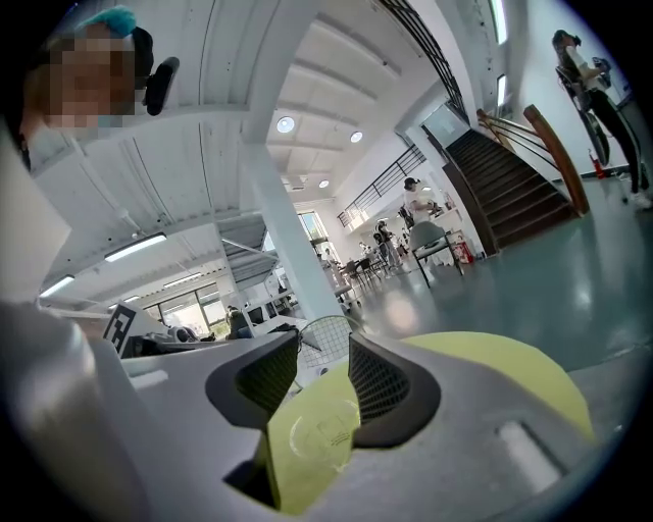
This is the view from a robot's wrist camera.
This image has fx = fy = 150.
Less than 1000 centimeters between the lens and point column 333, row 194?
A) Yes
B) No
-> A
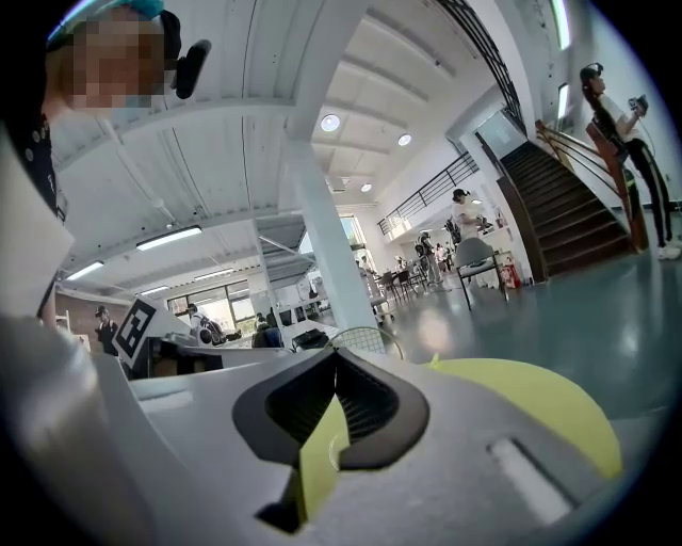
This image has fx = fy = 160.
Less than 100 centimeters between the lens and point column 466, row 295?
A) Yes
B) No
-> B
